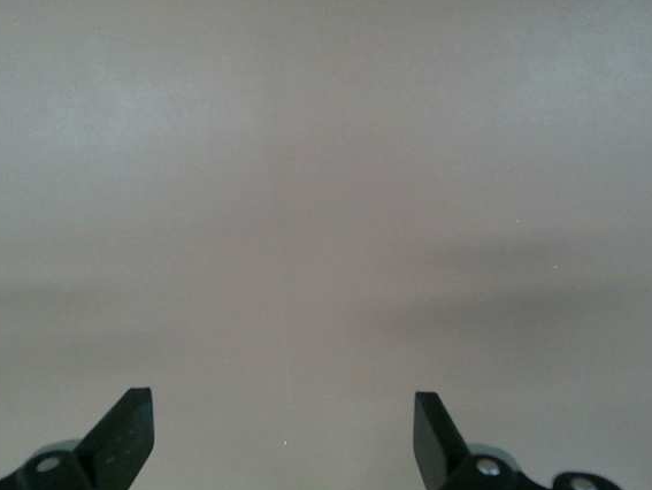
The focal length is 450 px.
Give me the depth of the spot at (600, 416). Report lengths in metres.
0.615 metres
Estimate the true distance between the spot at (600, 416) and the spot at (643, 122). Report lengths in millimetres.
392 millimetres
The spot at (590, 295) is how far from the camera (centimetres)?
58.2 centimetres
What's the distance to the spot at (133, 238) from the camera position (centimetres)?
55.3 centimetres
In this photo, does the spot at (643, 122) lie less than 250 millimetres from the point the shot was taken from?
no
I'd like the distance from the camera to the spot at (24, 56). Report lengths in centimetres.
50.9 centimetres
